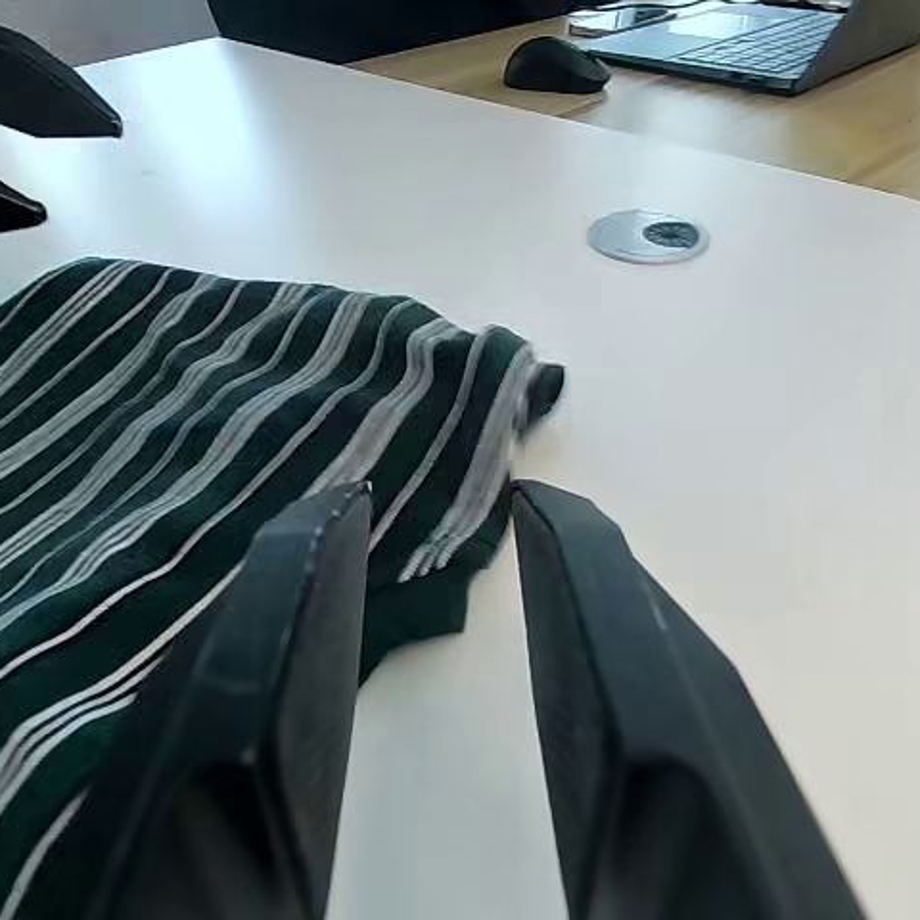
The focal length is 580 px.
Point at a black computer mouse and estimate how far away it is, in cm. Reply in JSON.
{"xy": [547, 66], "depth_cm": 50.0}
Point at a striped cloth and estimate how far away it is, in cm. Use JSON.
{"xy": [45, 499], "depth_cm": 18.8}
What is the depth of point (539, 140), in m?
0.40
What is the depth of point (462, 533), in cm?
16.8
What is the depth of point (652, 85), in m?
0.50
